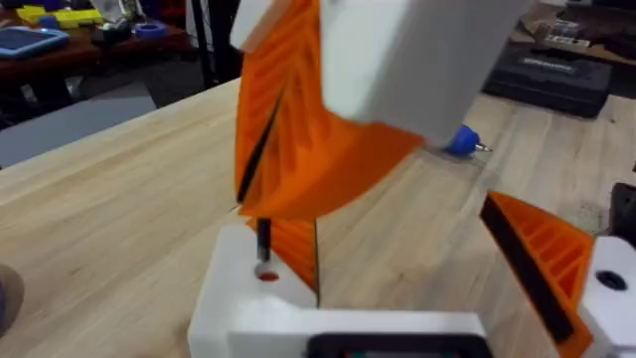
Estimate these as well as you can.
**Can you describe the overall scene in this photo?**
Orange ribbed gripper fingers and white parts fill the foreground above a light wooden table. A small blue object with a metal tip and a black case rest on the table. Behind it, a darker area holds assorted clutter, including some yellow items.

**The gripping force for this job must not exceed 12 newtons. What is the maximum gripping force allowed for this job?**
12 newtons

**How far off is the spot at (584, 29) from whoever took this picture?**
41.7 in

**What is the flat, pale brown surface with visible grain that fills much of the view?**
A wooden tabletop

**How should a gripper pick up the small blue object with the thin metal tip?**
Grip it gently around its blue body and keep clear of the metal tip.

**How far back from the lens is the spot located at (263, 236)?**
5.2 in

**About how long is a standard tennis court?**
A standard tennis court is about 23.8 metres (78 feet) long.

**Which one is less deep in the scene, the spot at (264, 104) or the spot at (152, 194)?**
the spot at (264, 104)

